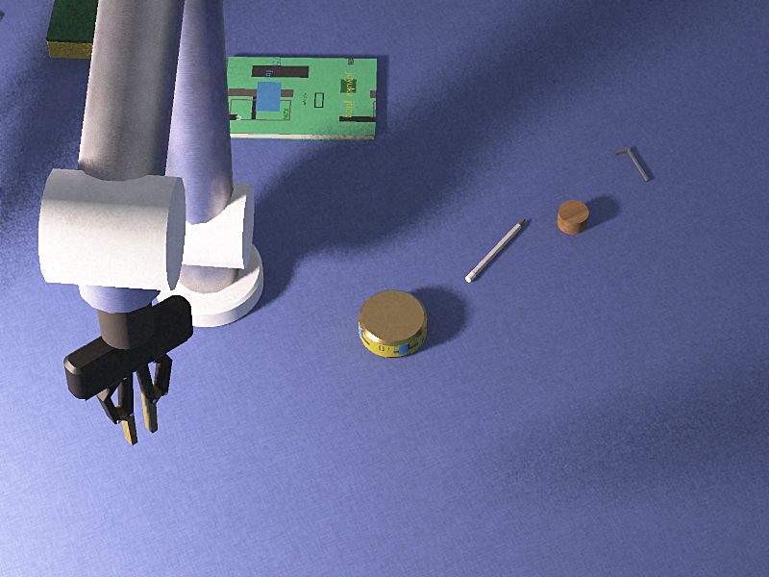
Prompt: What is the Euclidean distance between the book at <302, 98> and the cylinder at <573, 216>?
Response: approximately 42 cm

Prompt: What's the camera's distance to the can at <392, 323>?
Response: approximately 219 cm

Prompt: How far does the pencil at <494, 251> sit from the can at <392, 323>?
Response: approximately 19 cm

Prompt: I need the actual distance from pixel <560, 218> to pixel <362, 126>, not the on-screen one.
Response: approximately 31 cm

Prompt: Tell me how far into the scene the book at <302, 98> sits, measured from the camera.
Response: approximately 244 cm

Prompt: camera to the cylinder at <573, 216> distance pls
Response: approximately 231 cm

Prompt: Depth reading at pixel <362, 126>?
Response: approximately 241 cm

